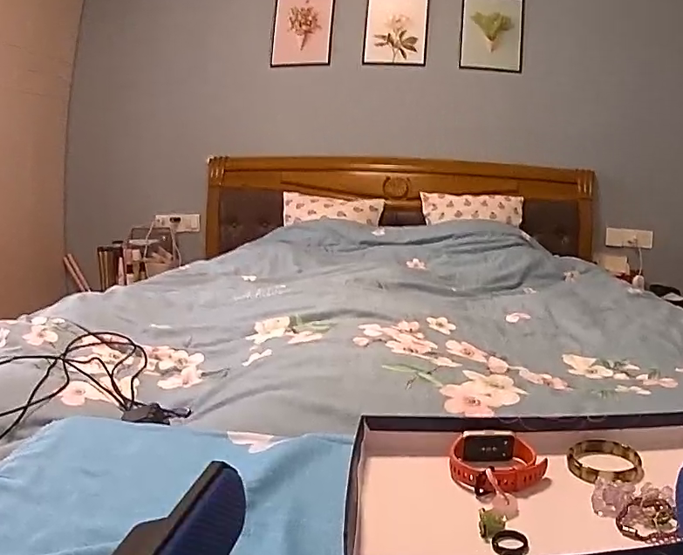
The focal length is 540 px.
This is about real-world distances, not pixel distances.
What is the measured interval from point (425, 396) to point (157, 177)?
91.60 inches

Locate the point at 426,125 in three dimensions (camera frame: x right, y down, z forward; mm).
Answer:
(371, -706, 2397)

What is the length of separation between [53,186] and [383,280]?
2099 millimetres

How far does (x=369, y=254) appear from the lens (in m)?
1.950

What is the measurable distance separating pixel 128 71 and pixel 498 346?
247.4 centimetres

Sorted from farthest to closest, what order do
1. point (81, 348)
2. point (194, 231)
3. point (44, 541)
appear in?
point (194, 231)
point (81, 348)
point (44, 541)

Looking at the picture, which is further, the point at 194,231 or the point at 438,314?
the point at 194,231

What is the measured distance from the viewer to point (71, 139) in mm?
2659

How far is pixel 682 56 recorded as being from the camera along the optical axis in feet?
7.038

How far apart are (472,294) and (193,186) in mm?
1631

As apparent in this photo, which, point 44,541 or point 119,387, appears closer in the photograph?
point 44,541

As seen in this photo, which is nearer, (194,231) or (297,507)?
(297,507)

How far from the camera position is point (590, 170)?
2309mm

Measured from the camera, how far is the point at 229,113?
2.520 metres

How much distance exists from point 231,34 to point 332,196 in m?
1.010

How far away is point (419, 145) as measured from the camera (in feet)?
7.924

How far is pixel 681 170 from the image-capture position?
2237 millimetres

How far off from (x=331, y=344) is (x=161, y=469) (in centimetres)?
45.9

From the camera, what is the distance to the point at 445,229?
212.1 centimetres

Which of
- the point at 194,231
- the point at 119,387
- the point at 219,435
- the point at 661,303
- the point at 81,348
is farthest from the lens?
the point at 194,231

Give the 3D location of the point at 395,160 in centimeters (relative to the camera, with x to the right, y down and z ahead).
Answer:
(23.6, -53.8, 242.0)

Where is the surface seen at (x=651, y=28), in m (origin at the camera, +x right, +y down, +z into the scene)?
(1.465, -1.294, 2.152)

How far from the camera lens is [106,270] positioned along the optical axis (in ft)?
7.888
